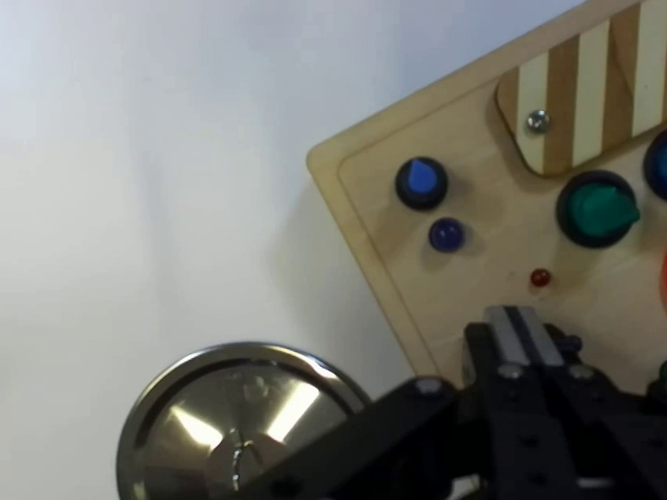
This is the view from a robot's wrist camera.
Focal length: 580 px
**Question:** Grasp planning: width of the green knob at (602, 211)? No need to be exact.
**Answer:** 16 millimeters

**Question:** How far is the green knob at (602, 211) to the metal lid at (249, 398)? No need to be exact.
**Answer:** 135 millimeters

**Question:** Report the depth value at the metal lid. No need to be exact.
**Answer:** 208 millimeters

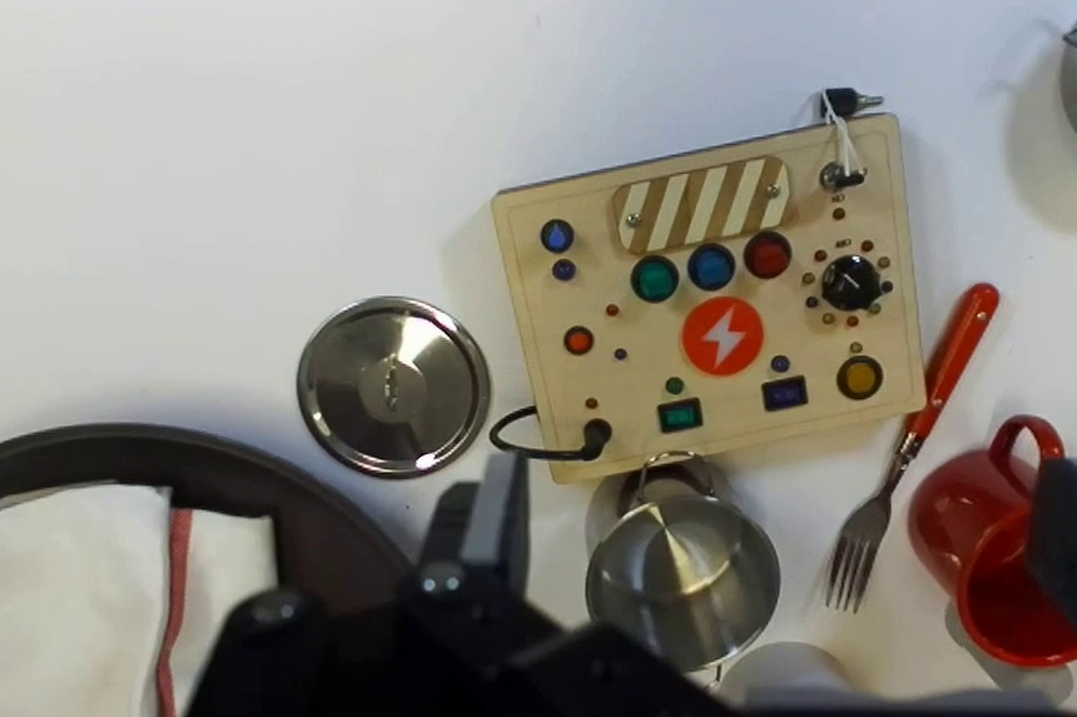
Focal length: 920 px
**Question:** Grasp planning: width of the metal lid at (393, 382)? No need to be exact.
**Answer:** 100 millimeters

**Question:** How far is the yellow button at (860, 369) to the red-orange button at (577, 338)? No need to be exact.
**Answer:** 139 millimeters

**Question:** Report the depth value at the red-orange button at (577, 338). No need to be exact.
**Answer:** 444 millimeters

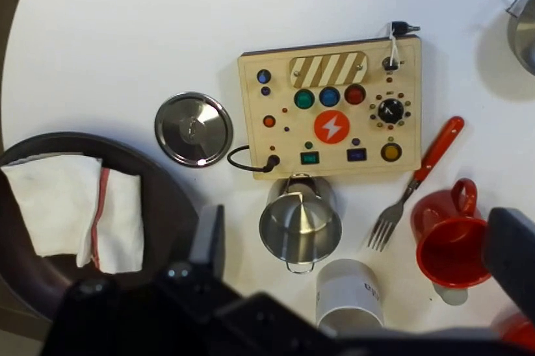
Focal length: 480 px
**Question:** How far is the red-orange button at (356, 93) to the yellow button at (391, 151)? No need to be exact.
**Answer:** 76 millimeters

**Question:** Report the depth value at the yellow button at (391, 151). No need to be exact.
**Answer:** 529 millimeters

